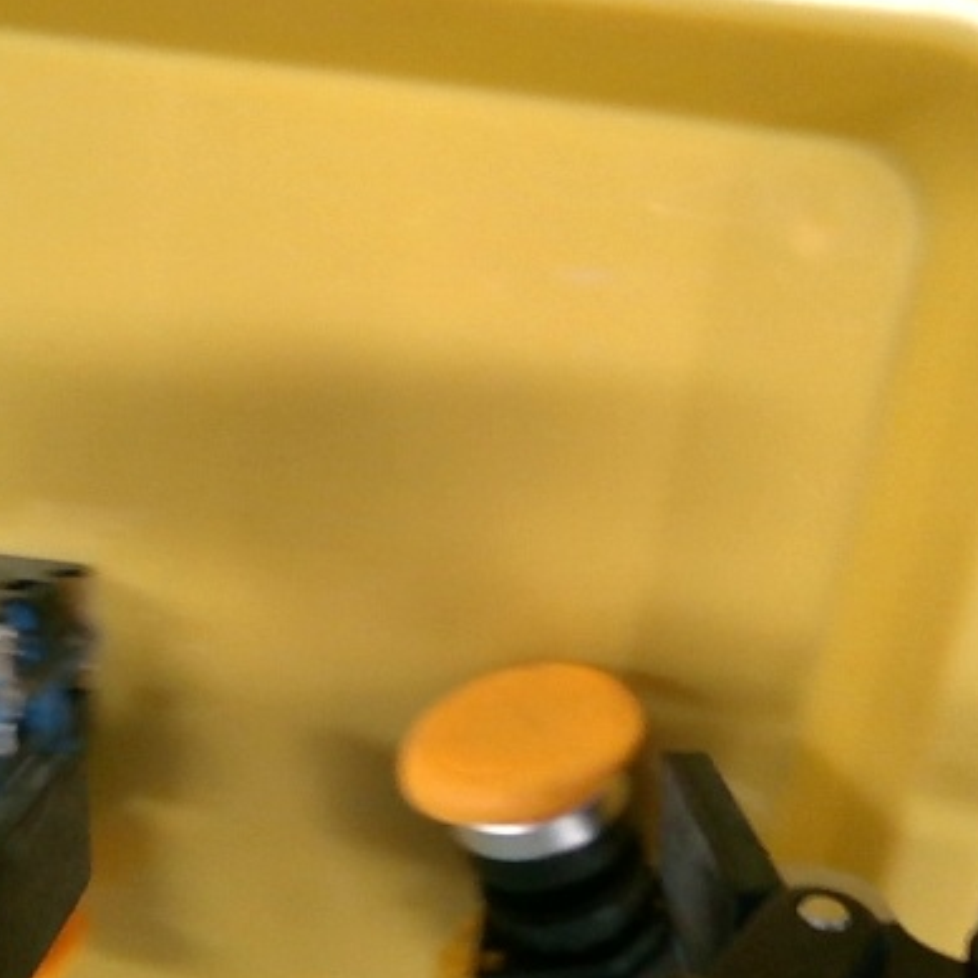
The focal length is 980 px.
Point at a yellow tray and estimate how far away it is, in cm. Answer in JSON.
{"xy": [447, 273], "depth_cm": 16.3}
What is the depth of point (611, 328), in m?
0.160
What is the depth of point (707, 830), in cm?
12.4
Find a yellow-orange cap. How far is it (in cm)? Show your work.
Pixel: (525, 742)
Endpoints: (403, 749), (642, 738)
Size in pixels = √((642 - 403)² + (749 - 738)²) = 239 px
Actual size ≈ 3.8 cm
Distance from the camera = focal length · actual size / size in pixels = 980 · 3.8 / 239 = 15.6 cm
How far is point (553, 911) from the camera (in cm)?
14.8
